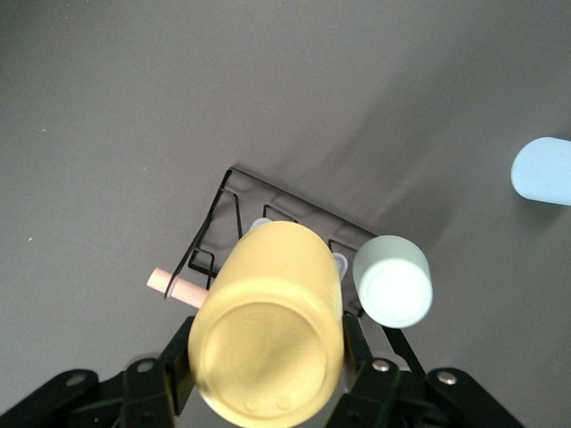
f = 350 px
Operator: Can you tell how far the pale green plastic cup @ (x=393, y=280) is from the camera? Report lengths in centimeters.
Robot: Somewhere near 26.9cm.
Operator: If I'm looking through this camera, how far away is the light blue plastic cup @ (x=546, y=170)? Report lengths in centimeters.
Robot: I'd say 36.8cm.
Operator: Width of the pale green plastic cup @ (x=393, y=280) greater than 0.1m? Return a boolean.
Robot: false
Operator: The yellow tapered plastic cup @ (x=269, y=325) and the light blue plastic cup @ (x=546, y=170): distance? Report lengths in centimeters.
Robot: That's roughly 38.6cm.
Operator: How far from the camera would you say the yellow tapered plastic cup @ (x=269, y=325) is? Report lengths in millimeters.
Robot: It's 122mm away.
